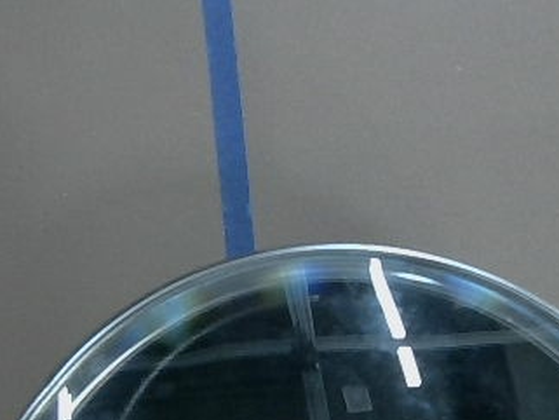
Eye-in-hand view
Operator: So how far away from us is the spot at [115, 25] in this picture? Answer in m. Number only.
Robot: 0.286
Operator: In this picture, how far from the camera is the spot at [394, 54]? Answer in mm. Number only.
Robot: 285
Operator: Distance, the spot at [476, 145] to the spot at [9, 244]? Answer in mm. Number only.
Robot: 164
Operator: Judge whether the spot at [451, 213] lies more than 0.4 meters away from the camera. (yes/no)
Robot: No
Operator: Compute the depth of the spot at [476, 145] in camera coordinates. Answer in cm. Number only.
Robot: 28.1
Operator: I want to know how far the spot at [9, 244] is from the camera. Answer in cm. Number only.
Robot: 27.8
